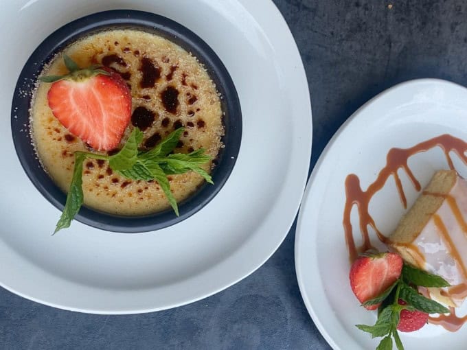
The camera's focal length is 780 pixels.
Question: Any idea how wide the strawberry half at (91,104) is, in centimetres?
Answer: Around 4.2 centimeters across.

Question: Find the true width of the black ramekin. Use centimetres.
Answer: Approximately 12.0 centimeters.

Question: Quick question, how long is the mint leaf at (73,194), in centimetres?
Answer: Roughly 4.0 centimeters.

Question: Can the hand, opened 2 centimeters, get around the mint sprig at (137,169)? Return a boolean.
Answer: false

Question: Looking at the custard dessert at (152,113), how wide is it, in centimetres?
Answer: I'd estimate 10.2 centimeters.

Question: Tell me how far it is between the mint leaf at (73,194) and the mint sprig at (137,169). Use centimetres.
Answer: Around 3.5 centimeters.

